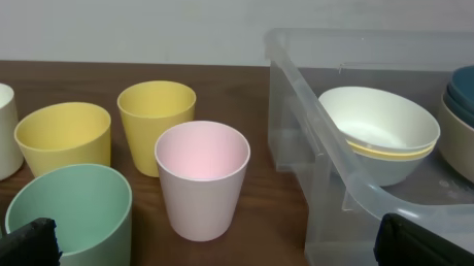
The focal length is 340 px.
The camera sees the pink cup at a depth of 303 mm.
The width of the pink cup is 65 mm.
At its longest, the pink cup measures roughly 99 mm.
